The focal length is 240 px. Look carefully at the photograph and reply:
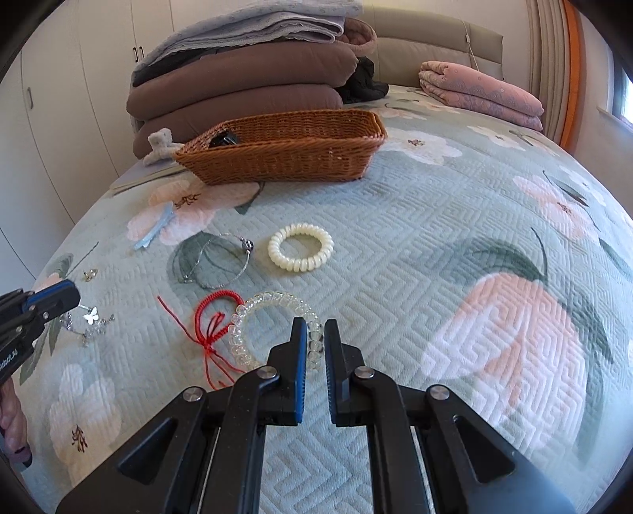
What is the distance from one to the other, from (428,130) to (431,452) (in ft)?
1.988

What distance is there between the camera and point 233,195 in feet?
0.965

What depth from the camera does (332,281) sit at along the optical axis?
18.8 cm

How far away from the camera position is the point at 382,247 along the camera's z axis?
208mm

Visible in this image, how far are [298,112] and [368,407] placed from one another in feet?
1.430

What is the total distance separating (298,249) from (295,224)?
1.05 inches

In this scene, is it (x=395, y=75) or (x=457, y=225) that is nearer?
(x=457, y=225)

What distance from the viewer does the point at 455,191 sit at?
0.269 meters

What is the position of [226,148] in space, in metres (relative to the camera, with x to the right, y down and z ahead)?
(-0.108, -0.139, 0.259)

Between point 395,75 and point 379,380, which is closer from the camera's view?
point 379,380

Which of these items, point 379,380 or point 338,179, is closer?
point 379,380

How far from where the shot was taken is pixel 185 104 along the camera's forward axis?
46.5cm

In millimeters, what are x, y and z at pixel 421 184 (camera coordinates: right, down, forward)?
(136, -101, 280)

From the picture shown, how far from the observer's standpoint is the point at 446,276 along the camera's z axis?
0.586 feet

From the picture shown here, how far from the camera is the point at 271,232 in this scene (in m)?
0.232

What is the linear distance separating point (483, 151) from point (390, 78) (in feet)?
3.836

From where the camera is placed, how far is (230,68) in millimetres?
407
